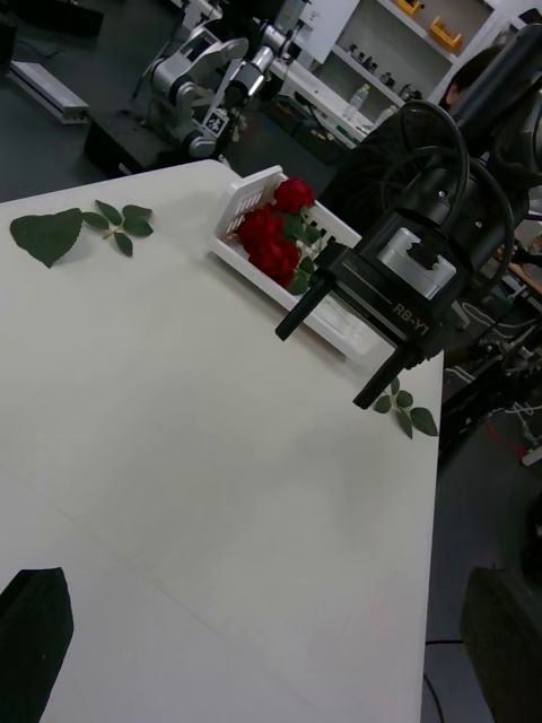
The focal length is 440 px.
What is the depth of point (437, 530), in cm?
193.7
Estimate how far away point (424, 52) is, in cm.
469.6
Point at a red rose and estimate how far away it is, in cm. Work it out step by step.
Position in the image: (293, 194)
Opposite edges: (274, 196), (313, 196)
Size in pixels = 313 − 274 = 39 px
True size ≈ 7.3 cm
Distance from the camera = focal length × true size / size in pixels = 440 × 7.3 / 39 = 82.4 cm
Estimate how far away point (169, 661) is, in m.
0.34
